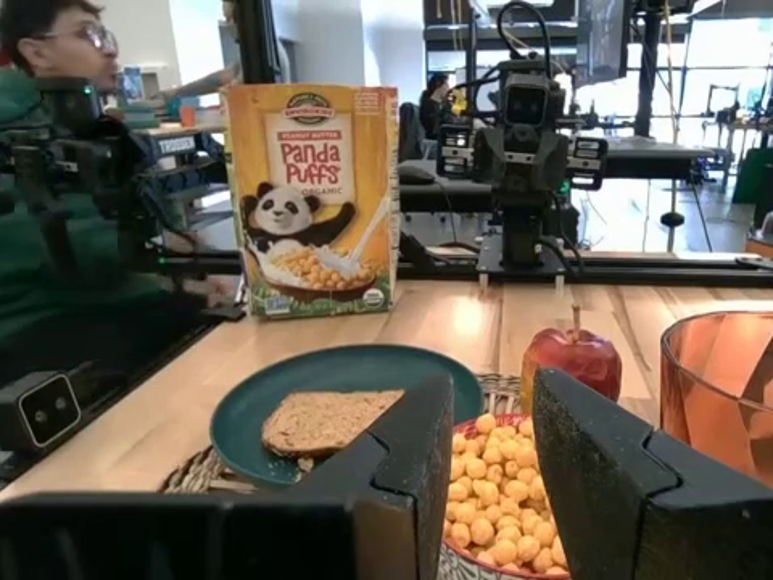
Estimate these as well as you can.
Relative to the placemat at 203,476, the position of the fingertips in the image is higher.
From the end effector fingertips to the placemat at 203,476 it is 13 inches.
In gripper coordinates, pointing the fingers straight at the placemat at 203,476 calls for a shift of 7 inches left and 7 inches down.
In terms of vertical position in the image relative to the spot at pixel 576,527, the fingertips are further up.
